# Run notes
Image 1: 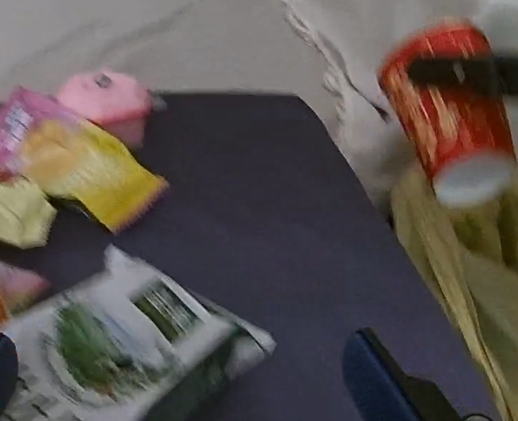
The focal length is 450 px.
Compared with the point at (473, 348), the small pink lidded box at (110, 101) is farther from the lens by 4.6 centimeters.
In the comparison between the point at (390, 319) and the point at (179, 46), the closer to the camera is the point at (390, 319).
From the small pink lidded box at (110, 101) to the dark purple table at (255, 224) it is 12.6 centimeters.
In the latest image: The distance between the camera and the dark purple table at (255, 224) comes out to 26.6 centimeters.
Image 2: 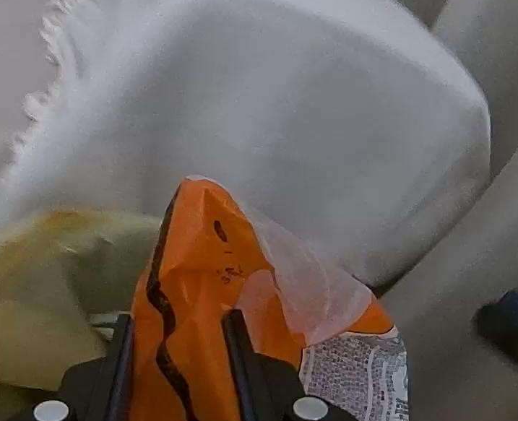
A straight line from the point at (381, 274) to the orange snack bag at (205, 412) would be 38.7 centimeters long.
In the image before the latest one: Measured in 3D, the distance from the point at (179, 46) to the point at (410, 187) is 32.1 centimeters.
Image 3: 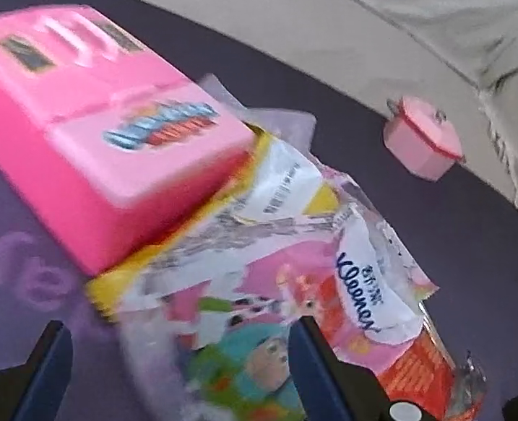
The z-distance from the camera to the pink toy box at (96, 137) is 12.9 centimeters.
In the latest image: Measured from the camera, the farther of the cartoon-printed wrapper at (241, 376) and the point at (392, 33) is the point at (392, 33).
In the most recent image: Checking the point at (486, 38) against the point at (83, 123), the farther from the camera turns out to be the point at (486, 38).
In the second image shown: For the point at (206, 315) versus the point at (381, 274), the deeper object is the point at (381, 274).
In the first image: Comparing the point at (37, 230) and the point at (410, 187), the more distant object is the point at (410, 187).
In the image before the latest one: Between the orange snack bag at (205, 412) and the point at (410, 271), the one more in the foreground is the orange snack bag at (205, 412).
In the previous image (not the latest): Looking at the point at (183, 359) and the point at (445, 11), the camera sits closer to the point at (183, 359).
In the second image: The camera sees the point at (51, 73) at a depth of 40.1 centimeters.
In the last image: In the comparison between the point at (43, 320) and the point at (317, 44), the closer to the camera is the point at (43, 320).
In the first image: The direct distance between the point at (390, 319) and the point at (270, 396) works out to 8.4 centimeters.
